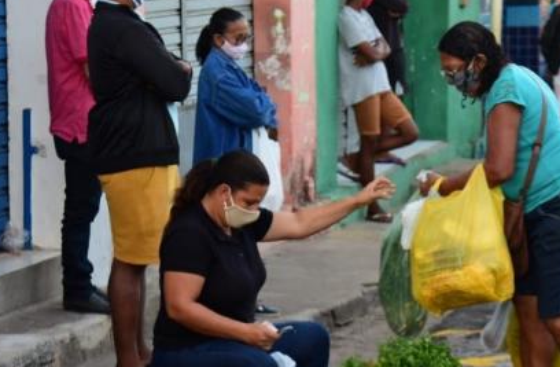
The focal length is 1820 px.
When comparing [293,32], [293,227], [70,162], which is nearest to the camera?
[293,227]

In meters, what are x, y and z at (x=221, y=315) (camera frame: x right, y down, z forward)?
(-0.22, 0.49, 6.72)

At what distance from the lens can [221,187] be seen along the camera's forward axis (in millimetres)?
6785

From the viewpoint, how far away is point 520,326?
25.2 feet

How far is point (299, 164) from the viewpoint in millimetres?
12861

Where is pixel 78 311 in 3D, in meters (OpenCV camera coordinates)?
(-0.98, 0.63, 8.91)

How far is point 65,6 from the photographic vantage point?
8.74 m

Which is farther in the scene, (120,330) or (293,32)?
(293,32)

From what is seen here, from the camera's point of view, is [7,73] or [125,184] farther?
[7,73]

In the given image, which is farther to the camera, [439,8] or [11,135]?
[439,8]

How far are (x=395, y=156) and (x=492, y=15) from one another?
3588 mm

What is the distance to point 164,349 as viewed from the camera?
6747 mm

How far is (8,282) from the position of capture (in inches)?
349

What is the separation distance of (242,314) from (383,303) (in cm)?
118

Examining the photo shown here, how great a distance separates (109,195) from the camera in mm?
7931

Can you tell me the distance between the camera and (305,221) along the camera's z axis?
7229 mm

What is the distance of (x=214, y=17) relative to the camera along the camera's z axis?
945 cm

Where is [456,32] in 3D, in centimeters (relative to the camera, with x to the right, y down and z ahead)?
(73, -62, 746)

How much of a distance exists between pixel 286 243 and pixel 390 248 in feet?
15.4

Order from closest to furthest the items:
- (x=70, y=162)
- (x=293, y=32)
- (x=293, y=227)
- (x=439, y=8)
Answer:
(x=293, y=227) < (x=70, y=162) < (x=293, y=32) < (x=439, y=8)

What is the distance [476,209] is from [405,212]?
0.40 meters

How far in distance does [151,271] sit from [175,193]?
116 inches

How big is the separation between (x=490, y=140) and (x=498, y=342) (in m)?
0.99
